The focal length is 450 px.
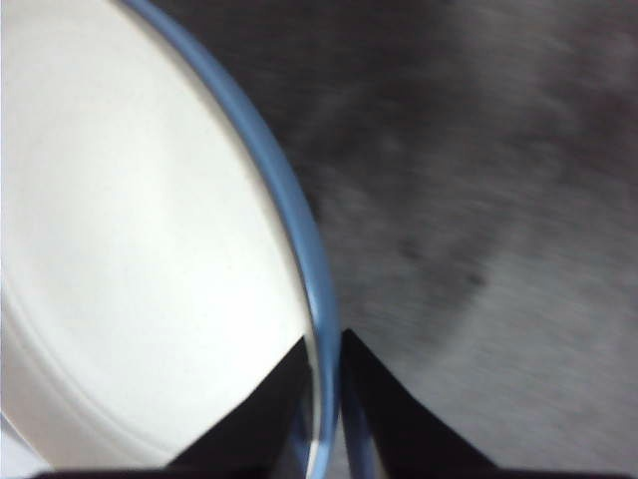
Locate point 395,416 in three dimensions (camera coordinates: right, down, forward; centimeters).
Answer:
(1.2, 3.1, 7.9)

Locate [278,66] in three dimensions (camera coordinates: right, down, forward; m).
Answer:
(-0.018, -0.064, 0.168)

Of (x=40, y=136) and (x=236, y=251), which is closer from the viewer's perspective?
(x=236, y=251)

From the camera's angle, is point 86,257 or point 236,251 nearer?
point 236,251

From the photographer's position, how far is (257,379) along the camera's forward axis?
15.4 cm

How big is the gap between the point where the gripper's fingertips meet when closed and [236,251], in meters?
0.044

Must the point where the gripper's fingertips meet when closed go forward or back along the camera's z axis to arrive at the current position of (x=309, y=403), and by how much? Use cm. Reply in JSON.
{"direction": "back", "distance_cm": 2.5}

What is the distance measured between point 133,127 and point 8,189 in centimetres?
8.7

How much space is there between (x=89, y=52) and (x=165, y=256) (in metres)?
0.069

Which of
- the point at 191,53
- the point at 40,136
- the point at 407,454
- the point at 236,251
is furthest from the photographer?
the point at 40,136

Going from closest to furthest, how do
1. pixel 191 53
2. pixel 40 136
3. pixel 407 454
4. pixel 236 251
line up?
pixel 407 454 → pixel 191 53 → pixel 236 251 → pixel 40 136

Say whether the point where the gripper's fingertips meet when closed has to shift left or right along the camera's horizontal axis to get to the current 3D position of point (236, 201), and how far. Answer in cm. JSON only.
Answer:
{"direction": "left", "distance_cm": 2.8}

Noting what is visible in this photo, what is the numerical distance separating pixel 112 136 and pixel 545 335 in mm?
159

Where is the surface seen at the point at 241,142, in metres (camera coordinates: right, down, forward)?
(-0.019, -0.021, 0.101)

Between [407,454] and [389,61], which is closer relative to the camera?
[407,454]

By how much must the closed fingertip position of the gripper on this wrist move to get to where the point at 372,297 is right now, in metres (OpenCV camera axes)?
(0.017, -0.006, 0.055)

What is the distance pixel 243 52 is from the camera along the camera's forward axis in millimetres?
174

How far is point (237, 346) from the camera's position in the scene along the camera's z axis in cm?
15.6

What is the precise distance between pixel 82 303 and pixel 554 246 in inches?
7.37

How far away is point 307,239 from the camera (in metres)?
0.104

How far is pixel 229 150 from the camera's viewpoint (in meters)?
0.103

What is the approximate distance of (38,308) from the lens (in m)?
0.210

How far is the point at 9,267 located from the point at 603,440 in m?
0.255

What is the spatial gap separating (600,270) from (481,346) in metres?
0.047

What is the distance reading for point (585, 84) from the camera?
127 millimetres

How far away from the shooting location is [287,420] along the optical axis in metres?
0.079

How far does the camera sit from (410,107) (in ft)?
0.494
